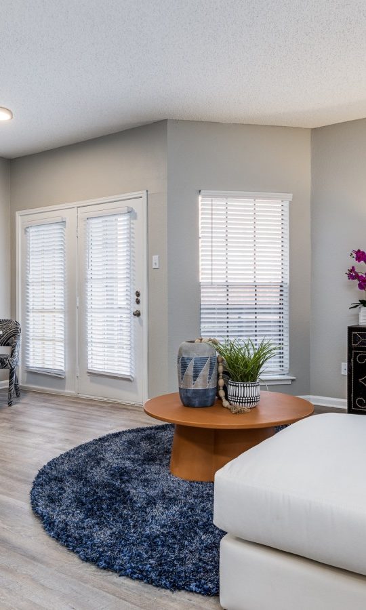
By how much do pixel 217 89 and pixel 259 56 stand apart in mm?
568

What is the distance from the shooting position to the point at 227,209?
14.5 ft

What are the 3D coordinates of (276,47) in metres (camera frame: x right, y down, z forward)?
(0.61, -1.67, 3.10)

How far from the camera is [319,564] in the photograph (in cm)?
126

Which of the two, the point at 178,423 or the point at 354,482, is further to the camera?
the point at 178,423

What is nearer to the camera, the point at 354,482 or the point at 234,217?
the point at 354,482

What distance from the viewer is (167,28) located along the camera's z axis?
113 inches

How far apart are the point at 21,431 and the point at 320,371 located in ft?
8.87

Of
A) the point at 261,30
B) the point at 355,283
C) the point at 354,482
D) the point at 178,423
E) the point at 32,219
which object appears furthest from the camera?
the point at 32,219

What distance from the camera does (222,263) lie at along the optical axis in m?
4.40

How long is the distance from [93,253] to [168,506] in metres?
3.09

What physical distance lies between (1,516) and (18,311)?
3567 millimetres

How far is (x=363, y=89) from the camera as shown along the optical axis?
146 inches

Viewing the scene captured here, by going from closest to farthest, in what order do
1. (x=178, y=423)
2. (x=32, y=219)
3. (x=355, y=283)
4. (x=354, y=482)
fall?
(x=354, y=482)
(x=178, y=423)
(x=355, y=283)
(x=32, y=219)

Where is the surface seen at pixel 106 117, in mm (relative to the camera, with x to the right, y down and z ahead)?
(-686, -1671, 4254)

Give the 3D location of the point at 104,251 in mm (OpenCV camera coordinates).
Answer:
(-780, -532, 4711)

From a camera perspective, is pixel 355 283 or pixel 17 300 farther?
pixel 17 300

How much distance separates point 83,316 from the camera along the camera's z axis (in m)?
4.89

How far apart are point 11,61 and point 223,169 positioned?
196 cm

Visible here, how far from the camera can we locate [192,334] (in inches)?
171

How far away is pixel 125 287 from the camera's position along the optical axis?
457 cm

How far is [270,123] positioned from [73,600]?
13.4 feet

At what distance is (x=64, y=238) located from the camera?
16.5 feet
